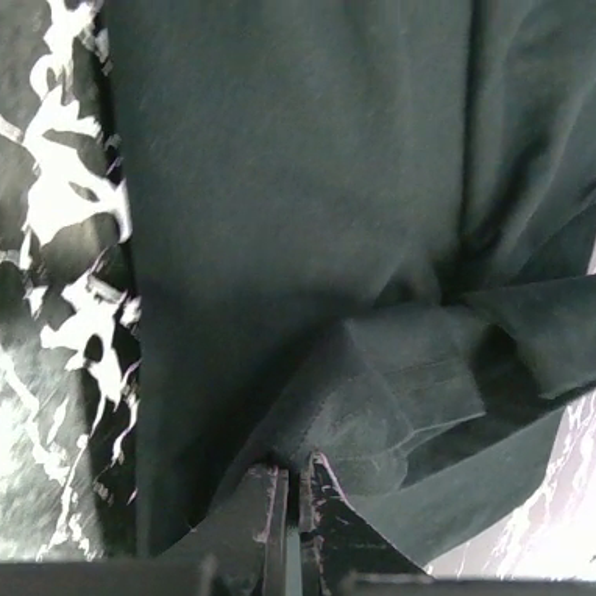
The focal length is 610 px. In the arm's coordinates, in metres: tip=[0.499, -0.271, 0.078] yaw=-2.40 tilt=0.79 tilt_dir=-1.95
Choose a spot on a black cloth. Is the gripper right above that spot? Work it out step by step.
Black cloth: pixel (372, 183)
Spot straight below the gripper: (274, 444)
Gap right in the picture ≈ 0.077 m
Gap up in the picture ≈ 0.044 m
Picture right, in the arm's axes = (cos(yaw), sin(yaw)) = (cos(-2.40), sin(-2.40)) = (-0.737, -0.675)
Picture up, in the arm's axes = (-sin(yaw), cos(yaw)) = (0.675, -0.737)
Move = gap right × picture right + gap up × picture up = 0.077 × (-0.737, -0.675) + 0.044 × (0.675, -0.737) = (-0.027, -0.084) m
New position = tip + move = (0.499, -0.271) + (-0.027, -0.084) = (0.472, -0.355) m
Length of the move = √((-0.027)² + (-0.084)²) = 0.088 m
Lined up (within 0.02 m)? 0.088 ≥ 0.02, so no
